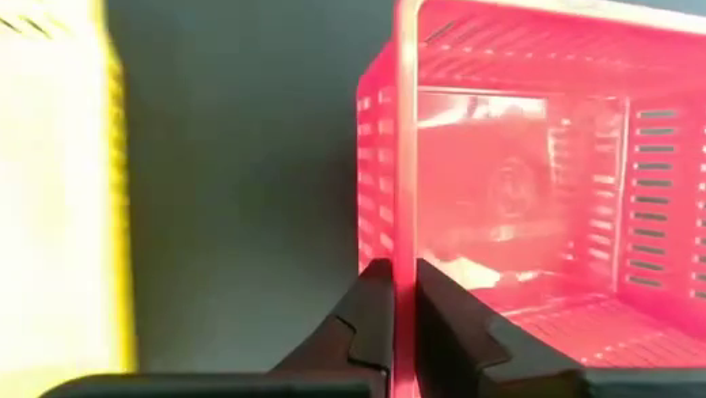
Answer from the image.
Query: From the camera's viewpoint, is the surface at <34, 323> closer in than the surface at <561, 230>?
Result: yep
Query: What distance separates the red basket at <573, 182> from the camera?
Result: 19.0 cm
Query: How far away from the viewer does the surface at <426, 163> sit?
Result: 17.4 cm
